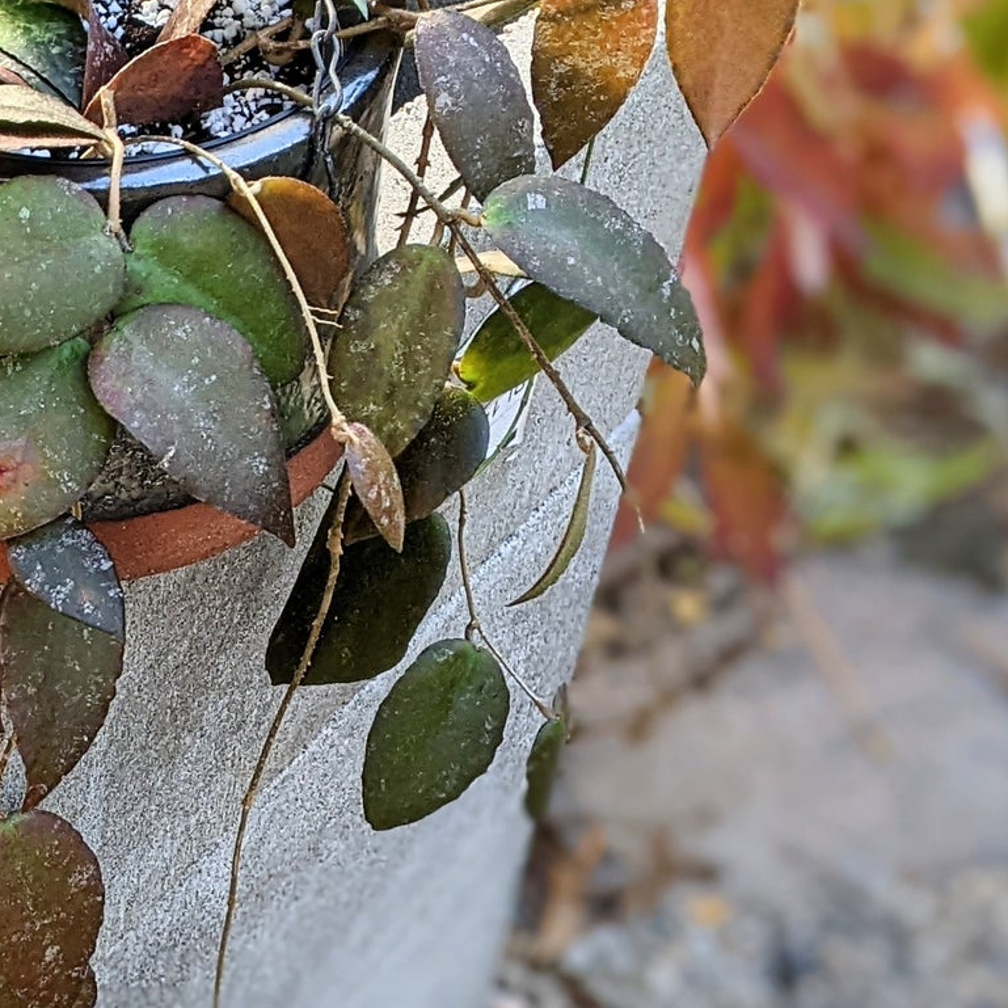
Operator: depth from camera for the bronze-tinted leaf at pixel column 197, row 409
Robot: It's 24.0 inches away.
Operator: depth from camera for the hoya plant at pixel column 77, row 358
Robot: It's 24.4 inches away.
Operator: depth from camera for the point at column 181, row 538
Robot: It's 26.9 inches away.
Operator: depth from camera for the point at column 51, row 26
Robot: It's 27.0 inches away.
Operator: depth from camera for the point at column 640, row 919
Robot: It's 56.3 inches away.
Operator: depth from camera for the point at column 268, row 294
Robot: It's 25.1 inches away.
